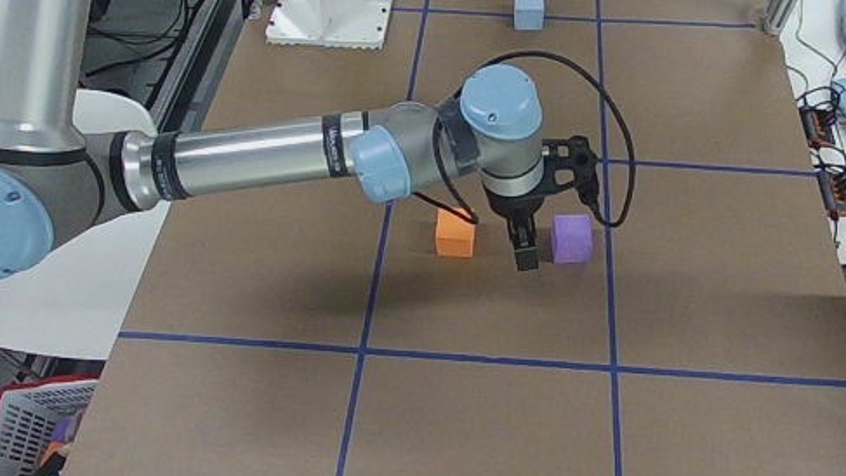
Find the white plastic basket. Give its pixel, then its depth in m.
(16, 433), 1.609 m
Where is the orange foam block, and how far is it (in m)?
(454, 235), 1.070 m
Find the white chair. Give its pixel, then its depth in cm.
(72, 299), 148.1 cm
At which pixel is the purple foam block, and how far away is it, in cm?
(572, 233), 107.3 cm
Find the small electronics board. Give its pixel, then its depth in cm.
(832, 169), 130.1 cm
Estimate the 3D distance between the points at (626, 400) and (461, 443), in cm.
25.8
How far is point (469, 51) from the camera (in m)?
1.402
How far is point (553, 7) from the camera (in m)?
1.481
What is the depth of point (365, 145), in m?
0.628
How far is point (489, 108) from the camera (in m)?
0.610
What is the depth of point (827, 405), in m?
0.970
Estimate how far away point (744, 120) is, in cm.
129.5
